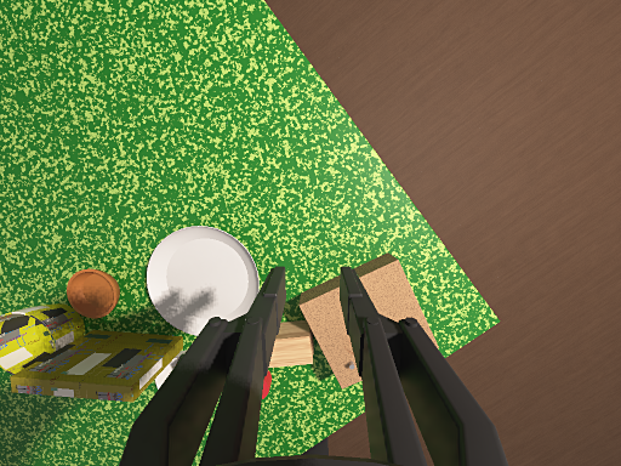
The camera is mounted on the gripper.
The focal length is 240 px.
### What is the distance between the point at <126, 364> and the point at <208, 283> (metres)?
0.151

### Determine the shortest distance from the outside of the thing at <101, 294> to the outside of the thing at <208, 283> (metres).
0.054

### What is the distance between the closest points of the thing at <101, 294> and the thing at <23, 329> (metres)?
0.016

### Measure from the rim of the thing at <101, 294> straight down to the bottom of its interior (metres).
0.016

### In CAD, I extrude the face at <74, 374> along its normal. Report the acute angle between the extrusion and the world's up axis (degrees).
90

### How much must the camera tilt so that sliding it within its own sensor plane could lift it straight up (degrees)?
83

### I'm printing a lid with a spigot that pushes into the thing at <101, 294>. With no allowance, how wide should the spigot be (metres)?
0.076

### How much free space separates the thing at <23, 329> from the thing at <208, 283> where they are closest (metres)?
0.141

